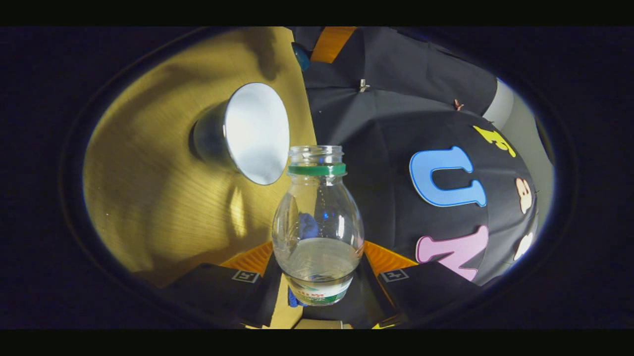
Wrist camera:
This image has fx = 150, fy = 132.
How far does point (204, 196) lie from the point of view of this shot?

84 mm.

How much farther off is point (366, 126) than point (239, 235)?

381 mm.

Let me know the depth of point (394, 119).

452 mm.

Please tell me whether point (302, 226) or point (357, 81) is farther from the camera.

Point (357, 81).

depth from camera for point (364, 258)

102 mm.

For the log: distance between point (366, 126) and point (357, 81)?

265 mm.

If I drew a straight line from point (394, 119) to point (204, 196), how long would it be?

613 mm.

